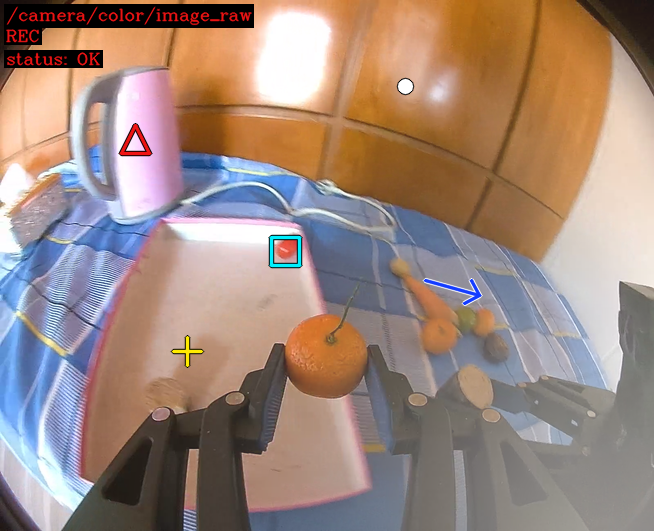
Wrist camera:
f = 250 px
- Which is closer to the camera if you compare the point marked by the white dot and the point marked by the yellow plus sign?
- The point marked by the yellow plus sign, it seems.
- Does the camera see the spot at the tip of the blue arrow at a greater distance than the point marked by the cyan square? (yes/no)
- Yes
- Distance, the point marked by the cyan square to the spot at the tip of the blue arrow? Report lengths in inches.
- Straight line: 11.7 inches.
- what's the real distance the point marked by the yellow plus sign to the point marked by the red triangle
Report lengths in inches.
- It comes to 11.4 inches.
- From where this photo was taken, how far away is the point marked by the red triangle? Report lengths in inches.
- That's 8.7 inches.
